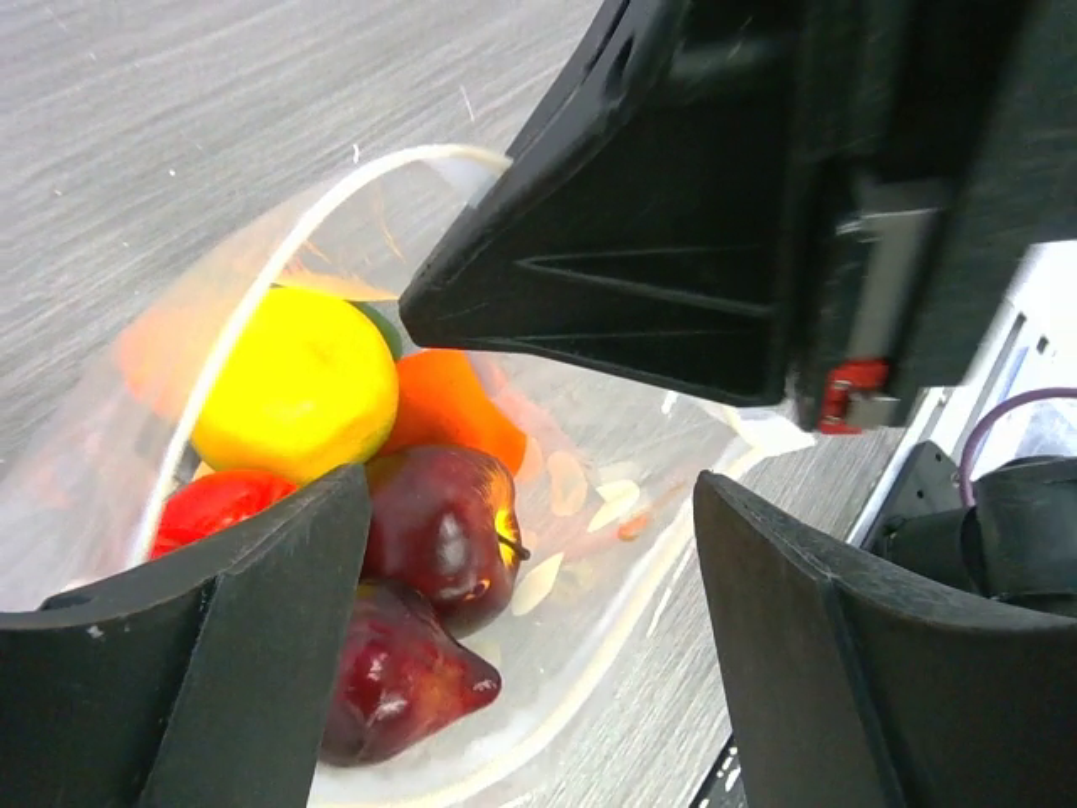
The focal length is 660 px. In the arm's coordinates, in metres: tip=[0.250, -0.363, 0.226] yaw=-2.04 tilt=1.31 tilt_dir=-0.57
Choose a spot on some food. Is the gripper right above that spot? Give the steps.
Food: at (409, 680)
Going straight down, the gripper lands at: (445, 548)
Offset right in the image ≈ -0.013 m
Offset up in the image ≈ -0.041 m
Image right, in the arm's axes = (cos(yaw), sin(yaw)) = (cos(-2.04), sin(-2.04)) = (-0.452, -0.892)
Image up, in the arm's axes = (-sin(yaw), cos(yaw)) = (0.892, -0.452)
Move = offset right × image right + offset up × image up = -0.013 × (-0.452, -0.892) + (-0.041) × (0.892, -0.452) = (-0.031, 0.030) m
Target = tip + move = (0.250, -0.363) + (-0.031, 0.030) = (0.219, -0.333) m
Distance to move = √((-0.031)² + 0.030²) = 0.043 m
Lined up (within 0.02 m)? 0.043 ≥ 0.02, so no
